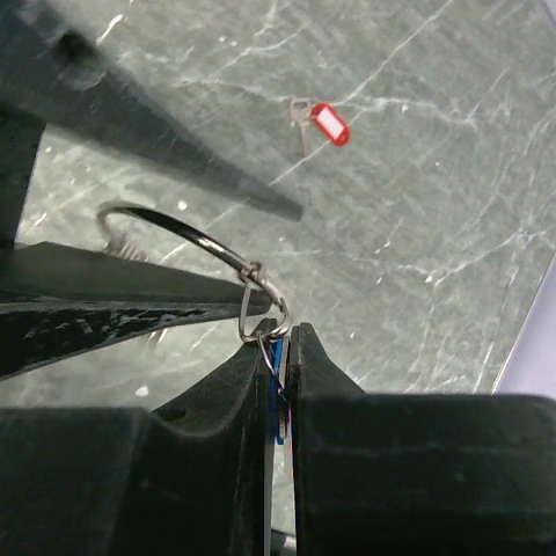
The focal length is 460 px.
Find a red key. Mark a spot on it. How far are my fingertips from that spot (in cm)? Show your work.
Where the fingertips would meet: pixel (295, 326), depth ≈ 14.9 cm
Red key: pixel (334, 126), depth ≈ 44.3 cm
Forward = object depth - fingertip depth = 44.3 - 14.9 = 29.4 cm
Right of the fingertips ≈ 3.1 cm
Down from the fingertips ≈ -16.1 cm
Straight-line distance = sqrt(forward^2 + right^2 + down^2) = sqrt(29.4^2 + 3.1^2 + (-16.1)^2) = 33.7 cm
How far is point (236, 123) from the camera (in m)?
0.40
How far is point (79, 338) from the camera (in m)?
0.10
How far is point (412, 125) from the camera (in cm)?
49.8
